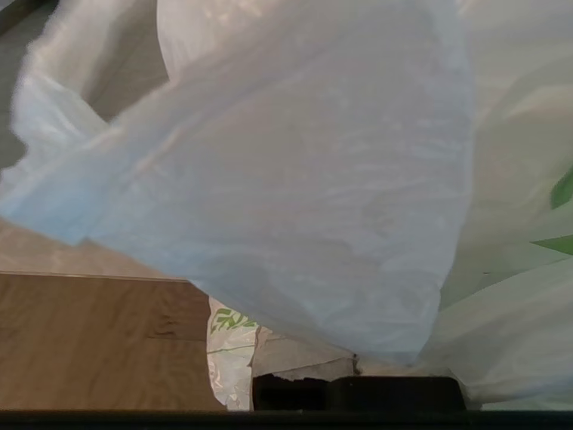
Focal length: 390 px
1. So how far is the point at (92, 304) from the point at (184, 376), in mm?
268 millimetres.
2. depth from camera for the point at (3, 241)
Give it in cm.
94.8 centimetres.
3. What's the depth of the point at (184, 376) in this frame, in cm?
72.6 centimetres.
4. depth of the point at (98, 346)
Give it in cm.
76.7 centimetres.
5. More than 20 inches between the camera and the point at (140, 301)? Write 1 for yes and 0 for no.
1
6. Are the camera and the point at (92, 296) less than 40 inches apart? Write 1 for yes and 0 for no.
1
